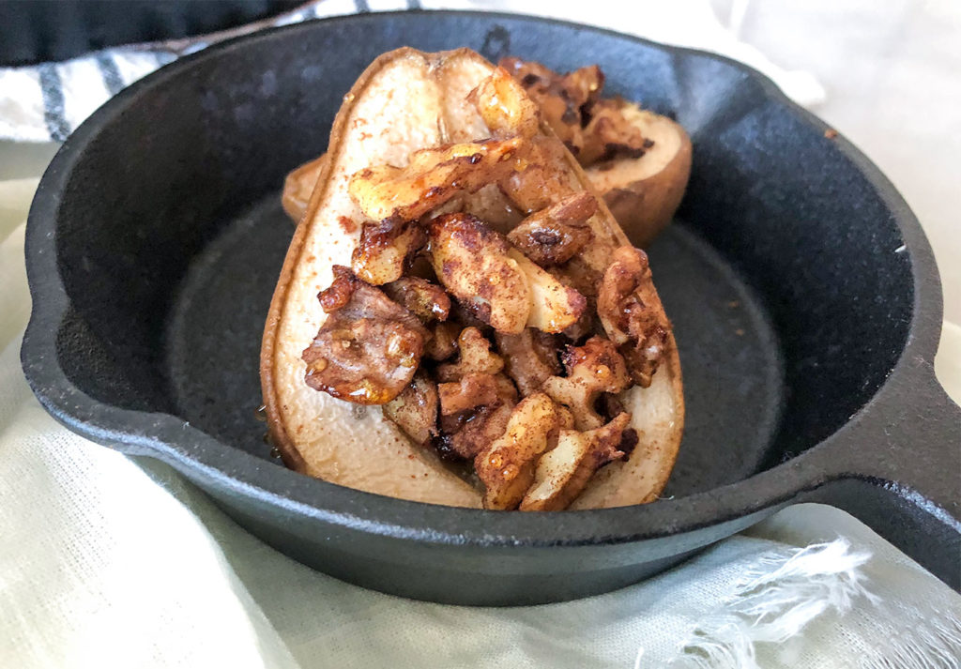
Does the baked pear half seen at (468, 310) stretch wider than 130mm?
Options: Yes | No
No
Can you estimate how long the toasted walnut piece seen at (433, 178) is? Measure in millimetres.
32mm
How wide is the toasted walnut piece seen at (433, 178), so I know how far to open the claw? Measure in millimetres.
11mm
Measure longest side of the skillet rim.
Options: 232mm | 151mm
151mm
